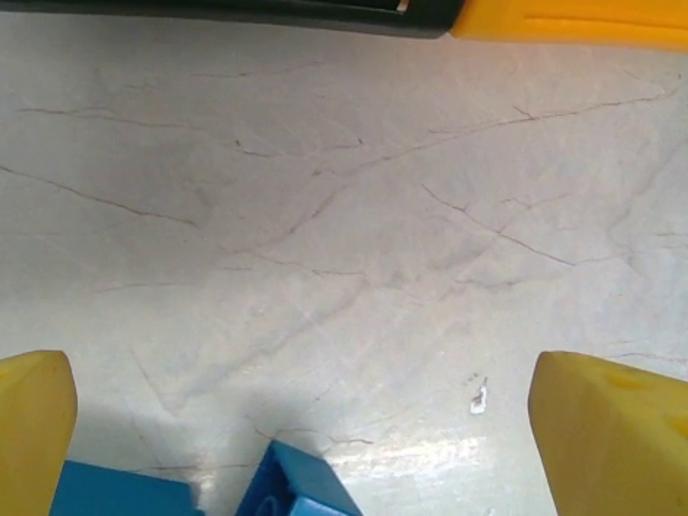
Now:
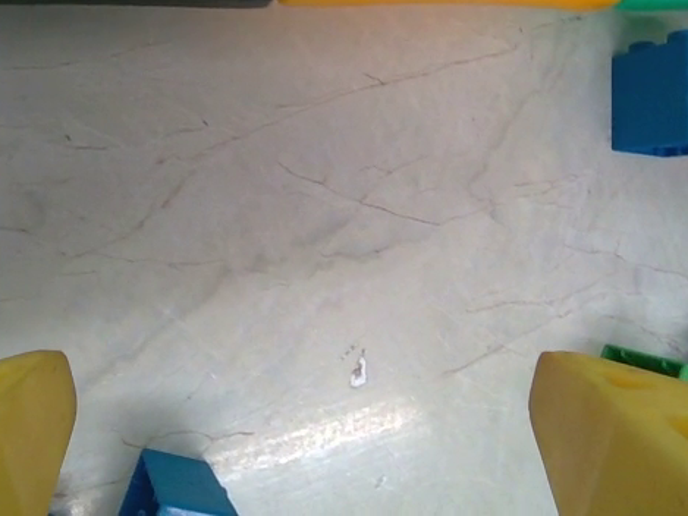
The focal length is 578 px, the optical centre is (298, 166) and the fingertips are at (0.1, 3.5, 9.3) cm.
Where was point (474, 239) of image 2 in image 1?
[608, 284]
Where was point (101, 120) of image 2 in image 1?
[269, 130]
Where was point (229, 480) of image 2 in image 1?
[346, 483]
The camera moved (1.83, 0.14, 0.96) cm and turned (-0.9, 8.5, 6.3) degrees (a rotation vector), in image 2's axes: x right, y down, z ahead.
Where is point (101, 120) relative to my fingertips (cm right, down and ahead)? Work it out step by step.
Match in image 1: (269, 130)
Lens distortion: small
With the camera's turn undone = (269, 130) rotated by (0.9, -8.5, -6.3) degrees = (177, 128)
Shift in x = 177 - 101 = 76 px
Pixels from centre = 177 - 298 = -121 px
Depth = (focal length * move right - pixels from centre * move ahead) / shift = (578 * 1.83 - (-121) * 0.96) / 76 = (1057.74 - (-116.16)) / 76 = 1173.9 / 76 = 15.4 cm
Right of the camera = (x - centre x) * depth / focal length = (101 - 298) * 15.4 / 578 = -5.2 cm
Down from the camera = (y - centre y) * depth / focal length = (120 - 166) * 15.4 / 578 = -1.2 cm
Offset = (right, down, depth) - fingertips = (-5.2, -1.2, 15.4) - (0.1, 3.5, 9.3) = (-5.3, -4.7, 6.1) cm
Would the fingertips close on that exact spot? no
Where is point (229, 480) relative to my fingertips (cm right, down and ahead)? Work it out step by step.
Match in image 1: (346, 483)
Lens distortion: small
With the camera's turn undone = (346, 483) rotated by (0.9, -8.5, -6.3) degrees = (294, 467)
Shift in x = 294 - 229 = 65 px
Pixels from centre = 294 - 298 = -4 px
Depth = (focal length * move right - pixels from centre * move ahead) / shift = (578 * 1.83 - (-4) * 0.96) / 65 = (1057.74 - (-3.84)) / 65 = 1061.58 / 65 = 16.3 cm
Right of the camera ≈ -2.0 cm
Down from the camera ≈ 9.0 cm
Offset = (right, down, depth) - fingertips = (-2.0, 9.0, 16.3) - (0.1, 3.5, 9.3) = (-2.1, 5.5, 7.0) cm
Would the fingertips close on that exact spot? no
